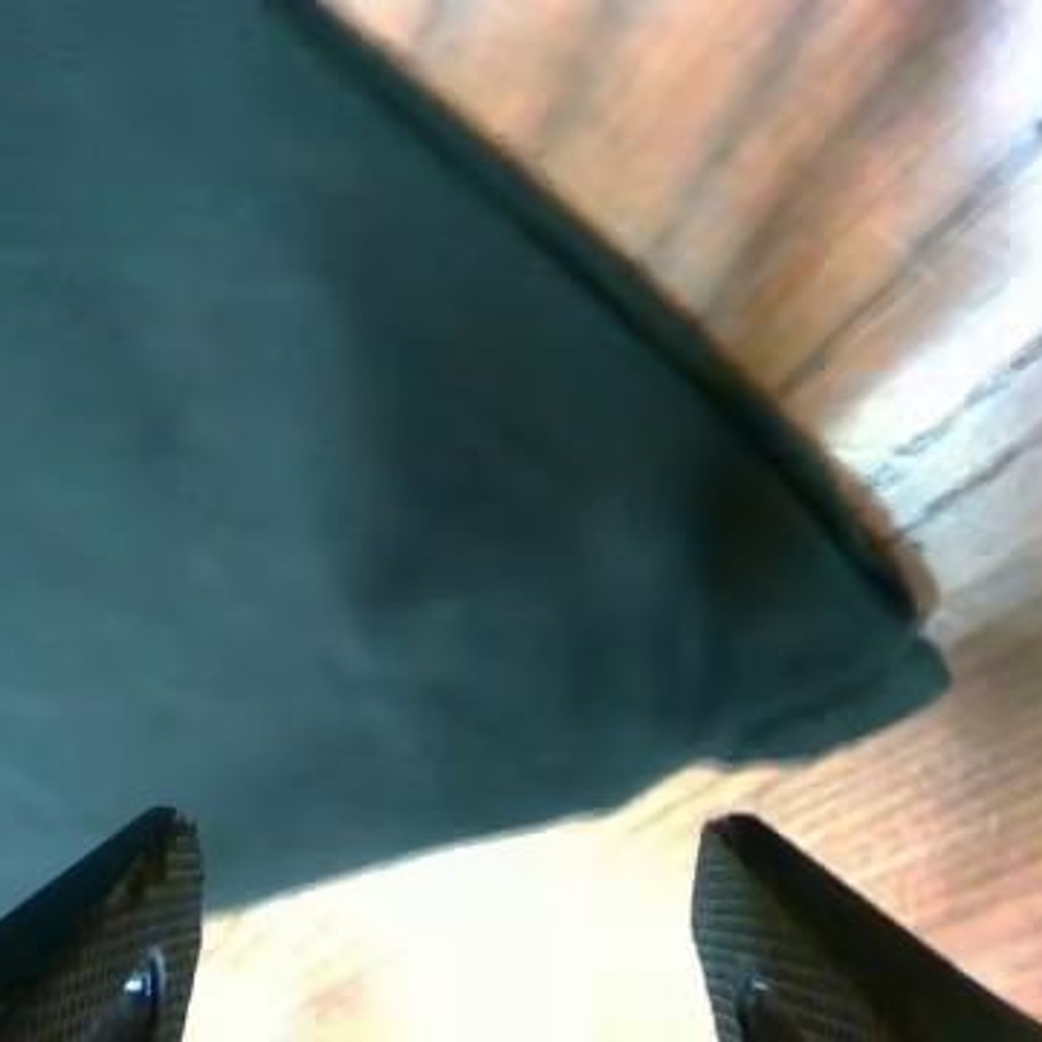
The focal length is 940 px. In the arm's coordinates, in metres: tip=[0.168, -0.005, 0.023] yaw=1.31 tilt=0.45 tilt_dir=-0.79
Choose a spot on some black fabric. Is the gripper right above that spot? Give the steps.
Black fabric: pixel (123, 473)
Spot straight below the gripper: (510, 606)
Gap right in the picture ≈ -0.051 m
Gap up in the picture ≈ 0.010 m
Picture right, in the arm's axes = (cos(yaw), sin(yaw)) = (cos(1.31), sin(1.31)) = (0.258, 0.966)
Picture up, in the arm's axes = (-sin(yaw), cos(yaw)) = (-0.966, 0.258)
Move = gap right × picture right + gap up × picture up = -0.051 × (0.258, 0.966) + 0.010 × (-0.966, 0.258) = (-0.023, -0.047) m
Goal = tip + move = (0.168, -0.005) + (-0.023, -0.047) = (0.145, -0.052) m
Distance to move = √((-0.023)² + (-0.047)²) = 0.052 m
Lined up (within 0.02 m)? 0.052 ≥ 0.02, so no
